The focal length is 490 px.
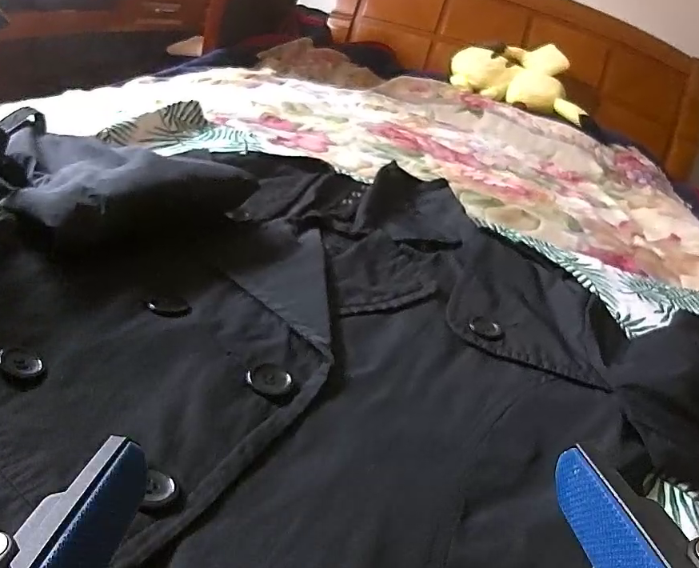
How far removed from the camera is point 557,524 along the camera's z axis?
0.19m

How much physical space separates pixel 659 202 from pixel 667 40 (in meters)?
0.92

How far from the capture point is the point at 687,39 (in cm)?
137.9

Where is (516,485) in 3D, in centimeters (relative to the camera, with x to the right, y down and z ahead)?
(8.0, 9.6, 21.2)

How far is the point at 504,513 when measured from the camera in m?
0.20

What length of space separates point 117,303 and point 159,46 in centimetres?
161.2

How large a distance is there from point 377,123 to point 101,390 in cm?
88.1

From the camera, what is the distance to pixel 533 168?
3.394 ft

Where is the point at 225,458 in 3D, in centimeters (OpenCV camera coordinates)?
(-5.2, 7.3, 19.3)

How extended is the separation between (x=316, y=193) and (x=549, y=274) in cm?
22.8

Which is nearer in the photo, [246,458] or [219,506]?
[219,506]

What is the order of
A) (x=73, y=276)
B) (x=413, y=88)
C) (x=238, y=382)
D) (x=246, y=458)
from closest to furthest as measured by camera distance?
(x=246, y=458)
(x=238, y=382)
(x=73, y=276)
(x=413, y=88)

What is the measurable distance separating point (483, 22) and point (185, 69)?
1.10 metres

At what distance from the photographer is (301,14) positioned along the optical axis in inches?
61.00

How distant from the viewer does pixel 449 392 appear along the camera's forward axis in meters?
0.27

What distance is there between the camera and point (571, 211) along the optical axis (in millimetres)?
744

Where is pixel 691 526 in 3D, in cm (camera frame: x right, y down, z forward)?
(19.7, 13.8, 20.7)

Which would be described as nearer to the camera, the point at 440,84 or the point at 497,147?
the point at 497,147

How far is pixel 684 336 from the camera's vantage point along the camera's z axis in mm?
289

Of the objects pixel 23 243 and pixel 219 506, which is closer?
pixel 219 506

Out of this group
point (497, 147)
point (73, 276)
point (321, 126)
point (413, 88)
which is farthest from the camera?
point (413, 88)

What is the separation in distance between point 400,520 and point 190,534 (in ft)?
0.28

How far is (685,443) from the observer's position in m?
0.24
